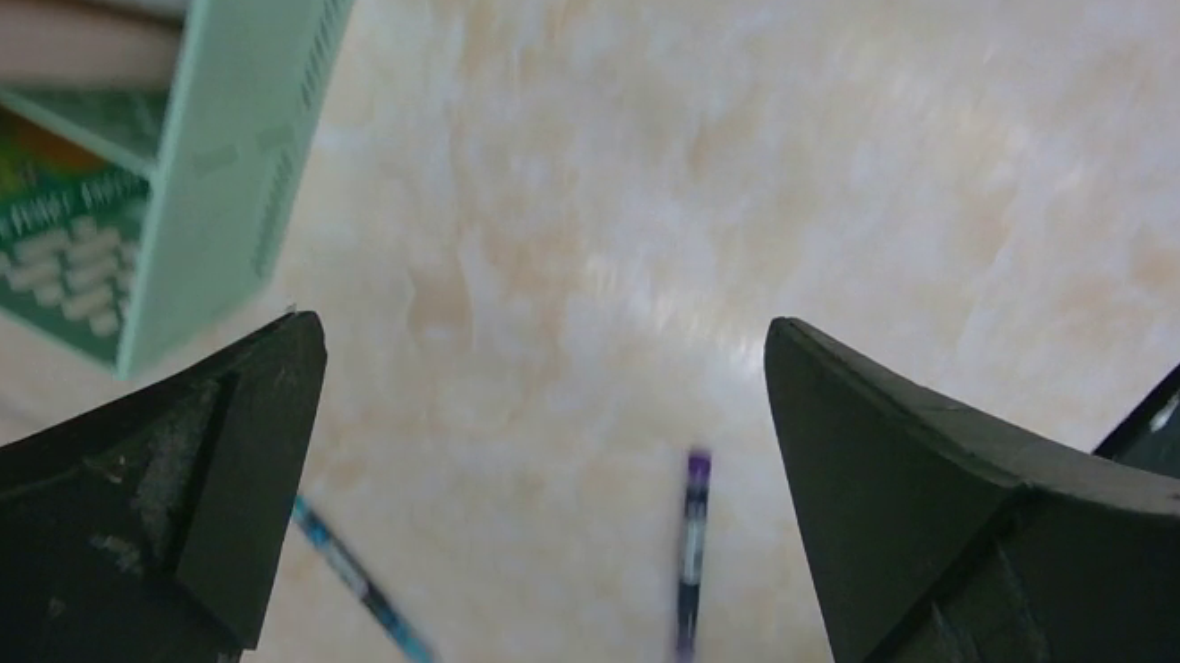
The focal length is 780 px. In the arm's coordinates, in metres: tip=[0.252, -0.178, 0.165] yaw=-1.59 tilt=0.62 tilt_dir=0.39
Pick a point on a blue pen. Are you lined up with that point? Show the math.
Blue pen: at (344, 563)
Where the gripper would land, going straight down: (649, 174)
Gap right in the image: about -0.144 m
Gap up in the image: about -0.212 m
Image right, in the arm's axes = (cos(yaw), sin(yaw)) = (cos(-1.59), sin(-1.59)) = (-0.019, -1.000)
Image up, in the arm's axes = (-sin(yaw), cos(yaw)) = (1.000, -0.019)
Move = gap right * image right + gap up * image up = -0.144 * (-0.019, -1.000) + (-0.212) * (1.000, -0.019) = (-0.209, 0.148) m
New position = tip + move = (0.252, -0.178) + (-0.209, 0.148) = (0.043, -0.030) m
Length of the move = sqrt((-0.209)^2 + 0.148^2) = 0.256 m
Lined up (within 0.02 m)? 0.256 >= 0.02, so no
